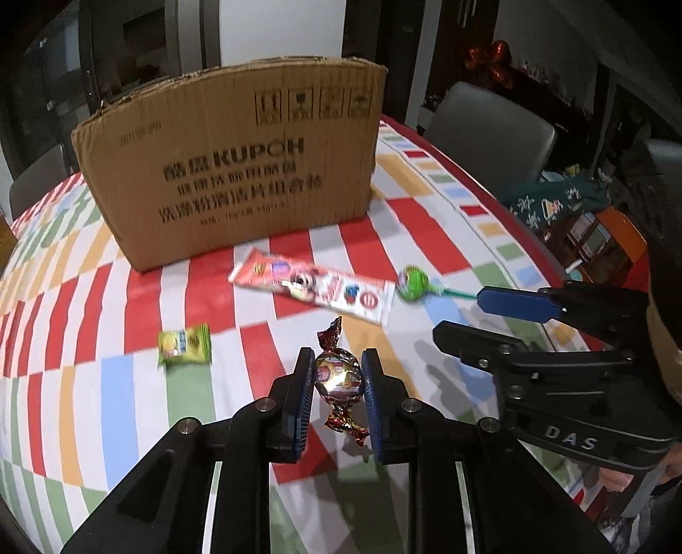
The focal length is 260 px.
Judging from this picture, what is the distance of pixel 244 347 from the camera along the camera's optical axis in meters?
0.171

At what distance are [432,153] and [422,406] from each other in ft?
1.405

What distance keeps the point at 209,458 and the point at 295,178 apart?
0.614ft

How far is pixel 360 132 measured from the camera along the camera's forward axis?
171mm

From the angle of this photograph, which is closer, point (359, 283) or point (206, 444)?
point (206, 444)

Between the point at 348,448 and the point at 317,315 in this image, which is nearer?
the point at 348,448

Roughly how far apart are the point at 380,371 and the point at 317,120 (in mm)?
162

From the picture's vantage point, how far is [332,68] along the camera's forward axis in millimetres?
124

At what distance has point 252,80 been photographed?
11.5 centimetres

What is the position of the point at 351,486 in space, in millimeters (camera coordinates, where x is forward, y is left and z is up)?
(123, -8, -116)

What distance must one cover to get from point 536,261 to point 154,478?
0.363 m

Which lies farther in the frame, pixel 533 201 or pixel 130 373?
pixel 533 201

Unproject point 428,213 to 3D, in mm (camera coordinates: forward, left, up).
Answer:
(274, -102, 86)

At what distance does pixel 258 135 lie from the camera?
0.148 m

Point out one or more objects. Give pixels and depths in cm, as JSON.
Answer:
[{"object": "foil-wrapped candy", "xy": [339, 377], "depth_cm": 11.3}]

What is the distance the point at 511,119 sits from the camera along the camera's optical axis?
473 mm

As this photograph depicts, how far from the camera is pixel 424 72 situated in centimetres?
171.1

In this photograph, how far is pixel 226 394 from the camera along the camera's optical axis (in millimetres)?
151
